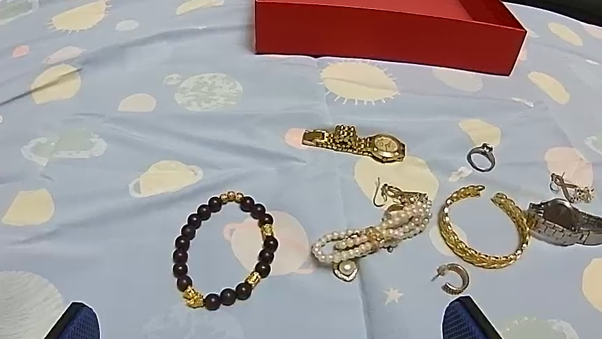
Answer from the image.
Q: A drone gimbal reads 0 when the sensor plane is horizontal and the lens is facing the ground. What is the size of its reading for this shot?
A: approximately 43 degrees
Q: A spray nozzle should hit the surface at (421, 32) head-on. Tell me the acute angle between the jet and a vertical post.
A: approximately 89 degrees
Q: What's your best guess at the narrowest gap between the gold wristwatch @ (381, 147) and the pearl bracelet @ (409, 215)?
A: approximately 26 millimeters
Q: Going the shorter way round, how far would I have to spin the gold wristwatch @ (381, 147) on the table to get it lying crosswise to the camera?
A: approximately 13 degrees
